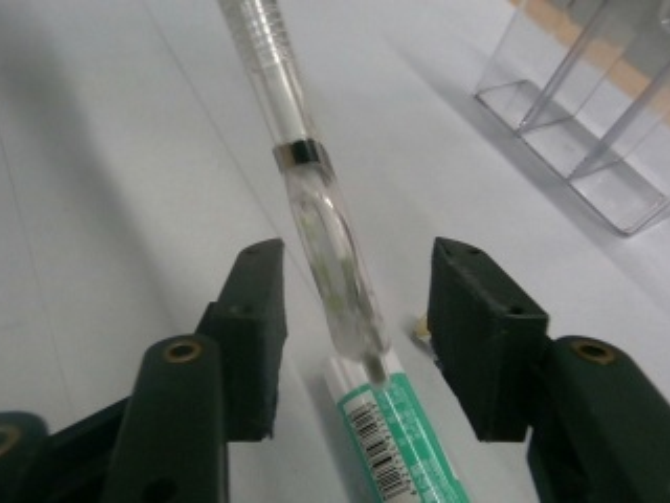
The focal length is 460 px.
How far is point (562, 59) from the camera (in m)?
0.23
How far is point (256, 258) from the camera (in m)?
0.09
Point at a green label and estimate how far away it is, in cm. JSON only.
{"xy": [409, 472], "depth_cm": 12.6}
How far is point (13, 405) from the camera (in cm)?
13.8
